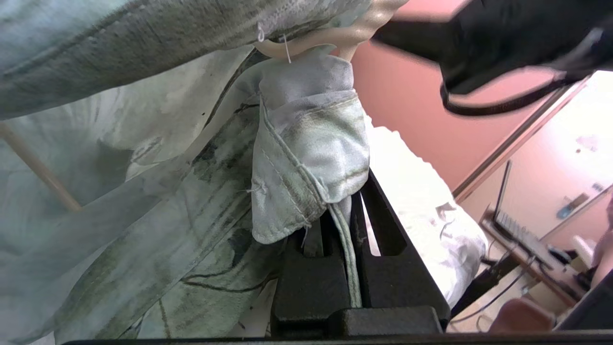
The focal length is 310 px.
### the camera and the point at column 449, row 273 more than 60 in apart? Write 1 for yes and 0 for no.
0

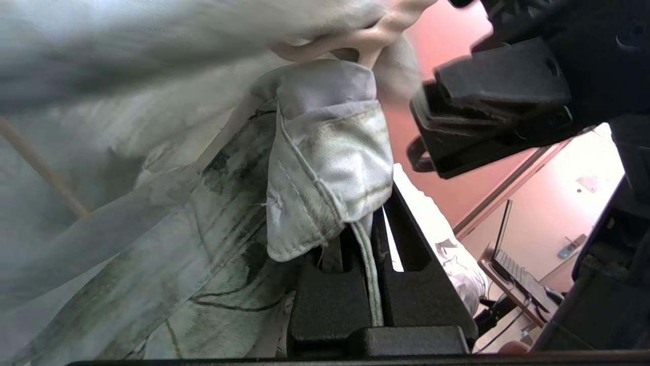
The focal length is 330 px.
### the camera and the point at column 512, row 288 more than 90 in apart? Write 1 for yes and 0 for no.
0

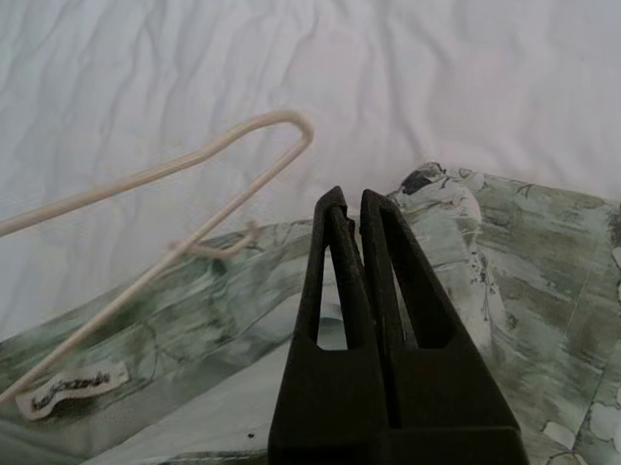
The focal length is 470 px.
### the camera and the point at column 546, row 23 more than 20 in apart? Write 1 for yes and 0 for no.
0

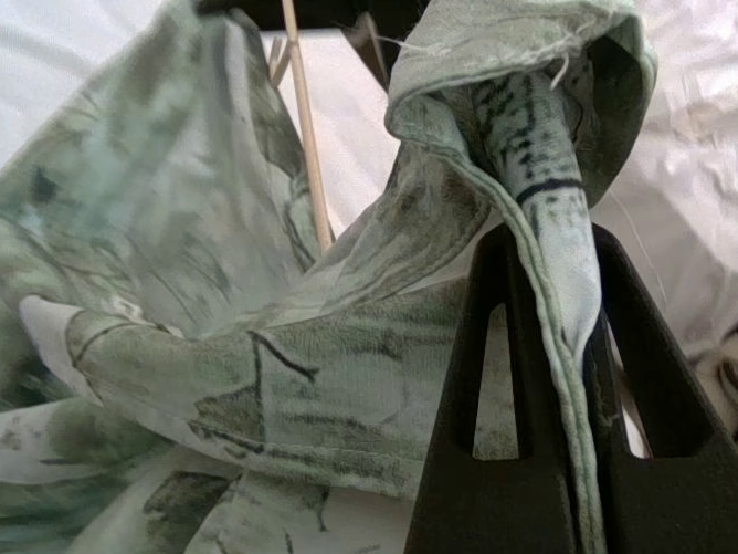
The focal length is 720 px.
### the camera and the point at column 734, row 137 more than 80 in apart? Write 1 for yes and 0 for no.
0

